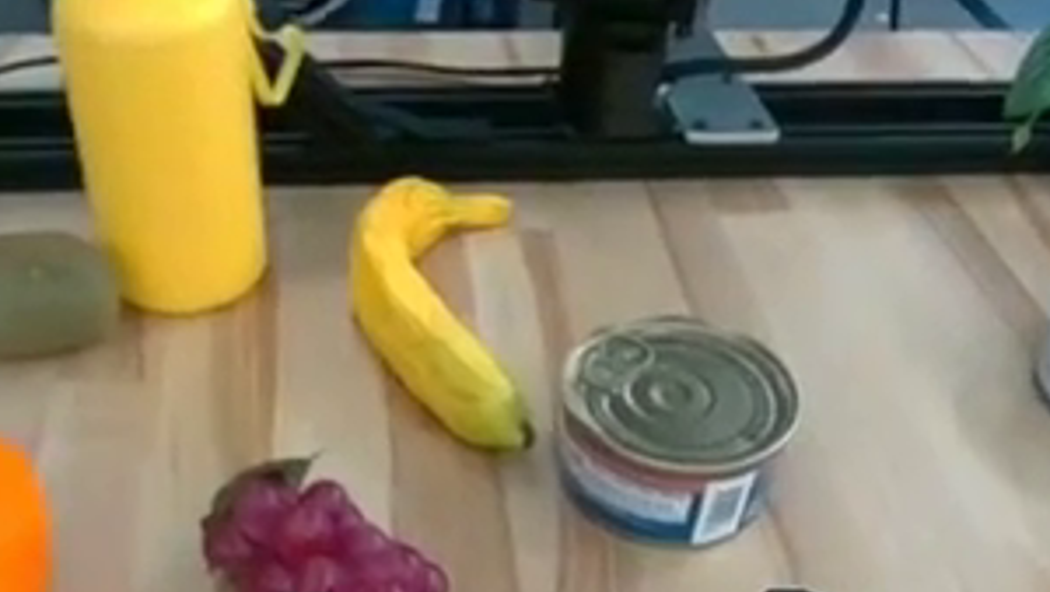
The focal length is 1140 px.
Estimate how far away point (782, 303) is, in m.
0.523
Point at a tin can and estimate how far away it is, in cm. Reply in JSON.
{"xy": [680, 418], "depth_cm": 39.9}
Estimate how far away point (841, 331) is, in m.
0.508
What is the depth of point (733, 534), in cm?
41.6
